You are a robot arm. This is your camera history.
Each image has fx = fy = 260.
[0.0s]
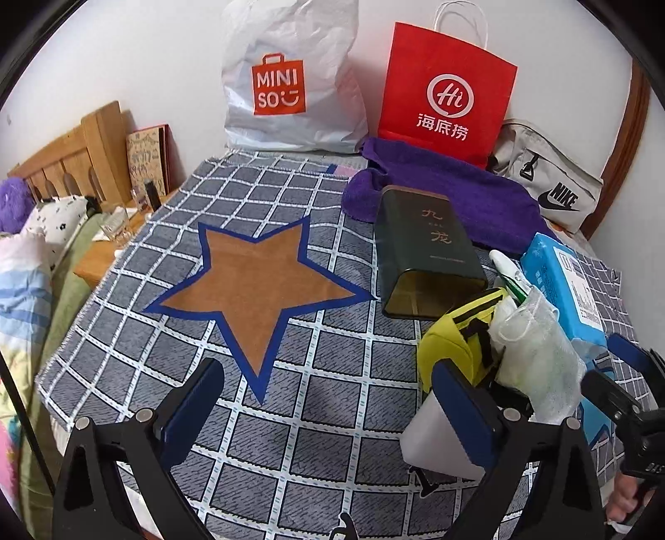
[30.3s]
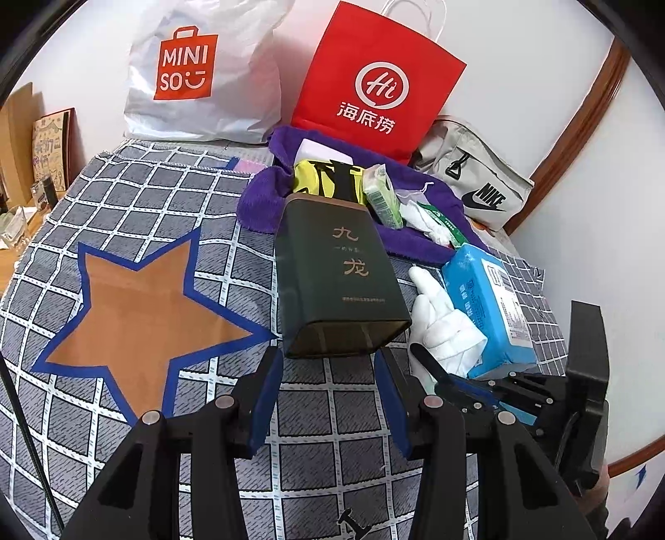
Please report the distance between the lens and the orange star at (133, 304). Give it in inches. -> 6.1 inches
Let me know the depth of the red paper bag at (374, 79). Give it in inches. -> 11.4 inches
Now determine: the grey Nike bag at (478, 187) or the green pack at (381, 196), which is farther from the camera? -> the grey Nike bag
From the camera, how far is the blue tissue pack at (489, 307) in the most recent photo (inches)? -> 9.1 inches
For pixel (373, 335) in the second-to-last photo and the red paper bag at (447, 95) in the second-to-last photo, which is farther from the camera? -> the red paper bag at (447, 95) in the second-to-last photo
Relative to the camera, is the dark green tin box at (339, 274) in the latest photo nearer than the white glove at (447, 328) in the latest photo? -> yes
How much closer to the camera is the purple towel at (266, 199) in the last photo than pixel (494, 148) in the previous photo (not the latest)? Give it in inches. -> 6.4 inches
